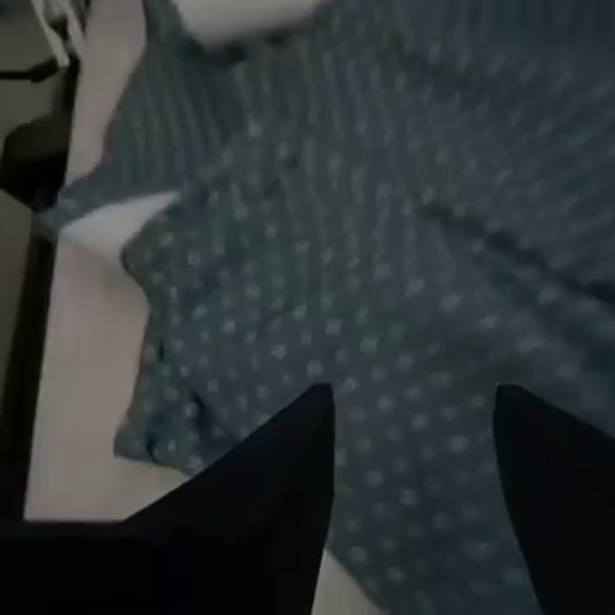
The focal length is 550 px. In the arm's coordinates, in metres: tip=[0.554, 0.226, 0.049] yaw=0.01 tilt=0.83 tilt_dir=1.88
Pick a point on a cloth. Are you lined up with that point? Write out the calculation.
Cloth: at (554, 195)
Where the gripper would land if it went straight down: (449, 443)
Offset right in the image ≈ 0.036 m
Offset up in the image ≈ 0.074 m
Image right, in the arm's axes = (cos(yaw), sin(yaw)) = (cos(0.01), sin(0.01)) = (1.000, 0.010)
Image up, in the arm's axes = (-sin(yaw), cos(yaw)) = (-0.010, 1.000)
Move = offset right × image right + offset up × image up = 0.036 × (1.000, 0.010) + 0.074 × (-0.010, 1.000) = (0.035, 0.074) m
Goal = tip + move = (0.554, 0.226) + (0.035, 0.074) = (0.589, 0.300) m
Length of the move = √(0.035² + 0.074²) = 0.082 m
Lined up (within 0.02 m)? 0.082 ≥ 0.02, so no
